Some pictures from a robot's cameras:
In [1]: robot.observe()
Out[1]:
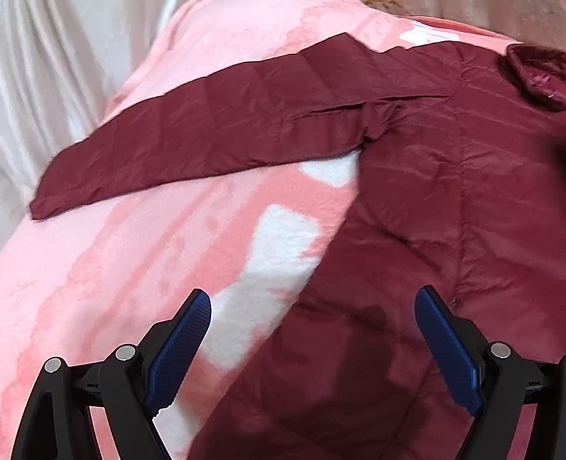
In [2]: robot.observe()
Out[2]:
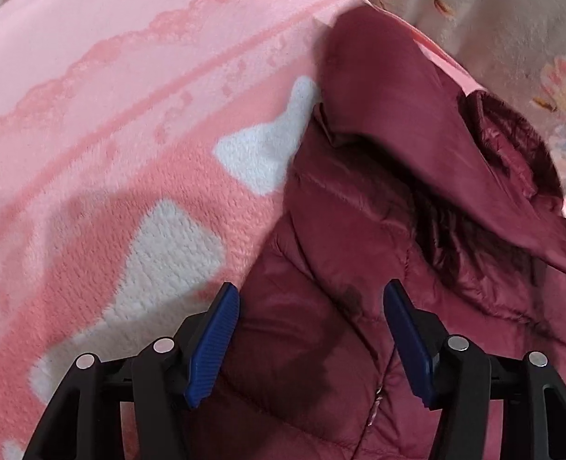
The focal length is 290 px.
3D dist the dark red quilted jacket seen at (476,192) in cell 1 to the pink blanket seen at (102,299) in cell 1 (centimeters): 28.1
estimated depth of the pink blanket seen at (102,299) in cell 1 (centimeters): 18.0
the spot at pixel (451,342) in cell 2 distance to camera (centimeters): 6.9
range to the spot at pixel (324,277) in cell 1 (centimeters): 15.9
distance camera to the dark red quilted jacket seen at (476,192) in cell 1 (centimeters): 17.0
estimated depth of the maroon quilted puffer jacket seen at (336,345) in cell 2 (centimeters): 11.4
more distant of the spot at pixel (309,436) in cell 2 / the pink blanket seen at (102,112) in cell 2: pink blanket seen at (102,112) in cell 2
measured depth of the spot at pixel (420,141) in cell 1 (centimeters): 20.4
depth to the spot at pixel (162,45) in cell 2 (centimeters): 15.6
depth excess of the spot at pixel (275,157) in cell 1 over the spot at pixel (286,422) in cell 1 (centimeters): 11.8
